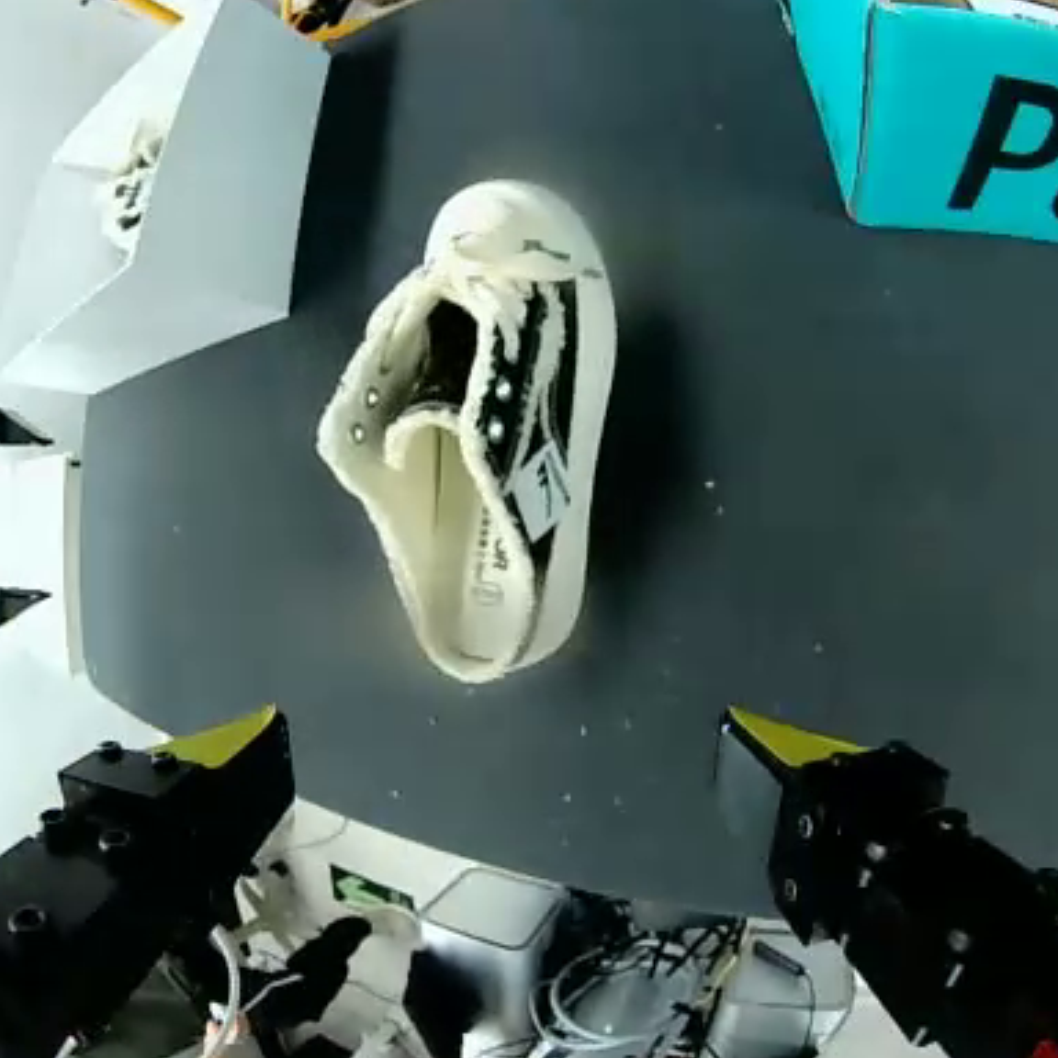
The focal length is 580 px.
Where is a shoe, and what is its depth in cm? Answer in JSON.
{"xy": [475, 433], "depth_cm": 21.1}
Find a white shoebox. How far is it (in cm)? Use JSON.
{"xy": [172, 199], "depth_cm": 29.1}
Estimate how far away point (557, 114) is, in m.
0.30
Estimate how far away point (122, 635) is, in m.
0.52
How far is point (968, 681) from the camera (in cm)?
20.8
